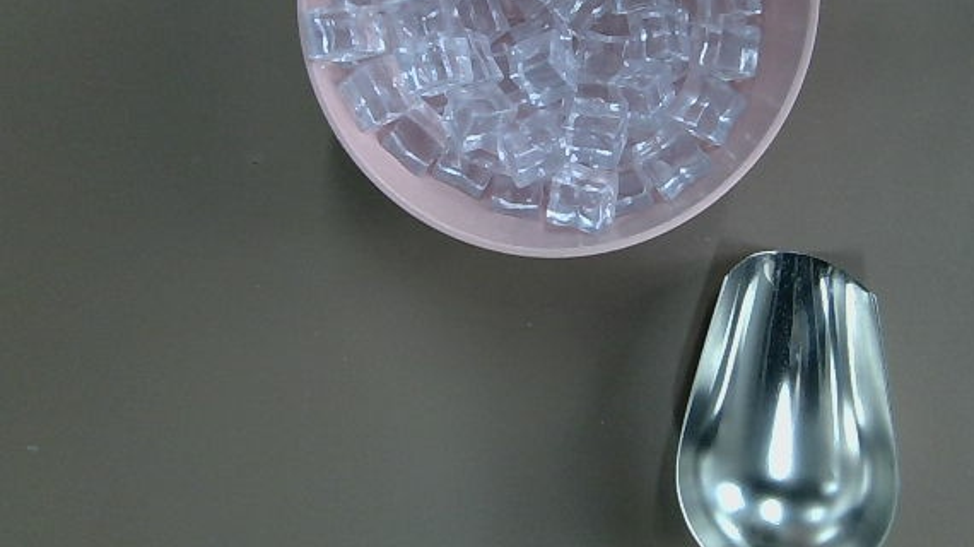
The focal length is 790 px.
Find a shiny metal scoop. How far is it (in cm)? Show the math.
Location: (788, 481)
Edge pixels: (684, 420), (891, 420)
Apparent size = 891 - 684 = 207 px
Real size ≈ 9.3 cm
Distance = focal length * real size / apparent size = 790 * 9.3 / 207 = 35.5 cm
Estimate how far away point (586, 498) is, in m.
0.40
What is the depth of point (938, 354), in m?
0.38
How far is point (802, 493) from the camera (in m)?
0.36
